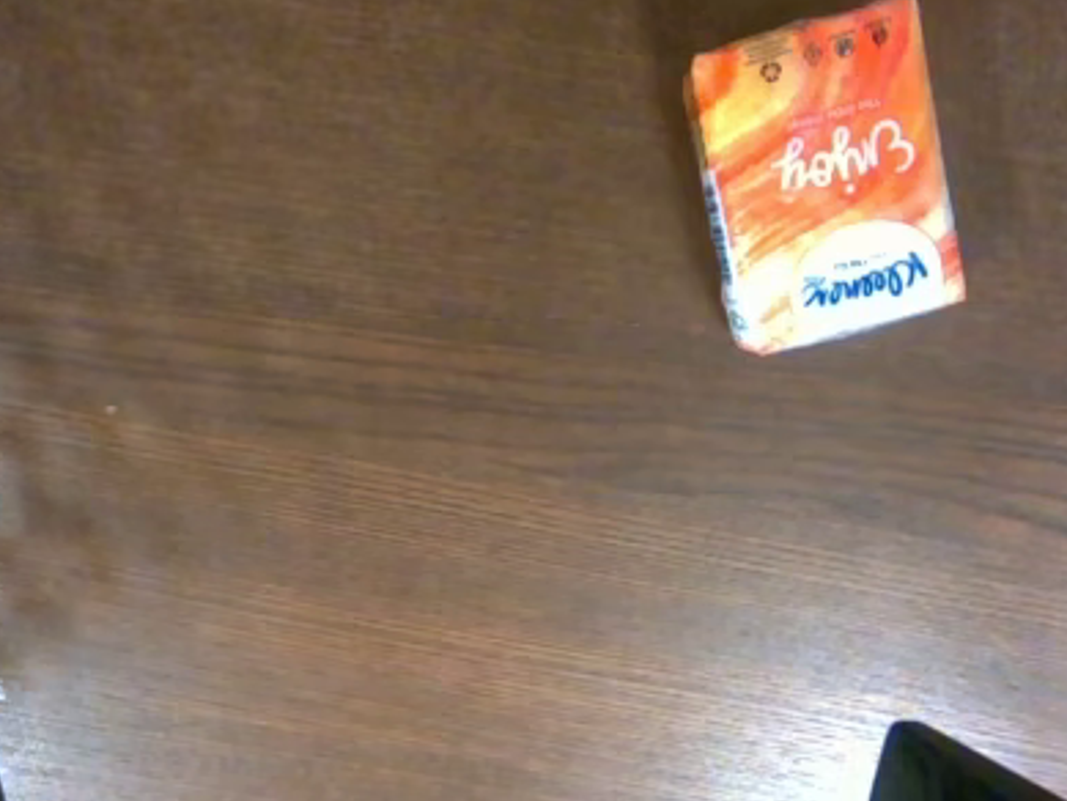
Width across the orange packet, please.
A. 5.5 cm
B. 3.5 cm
A. 5.5 cm
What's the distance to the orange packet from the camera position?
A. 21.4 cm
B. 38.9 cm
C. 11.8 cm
A. 21.4 cm
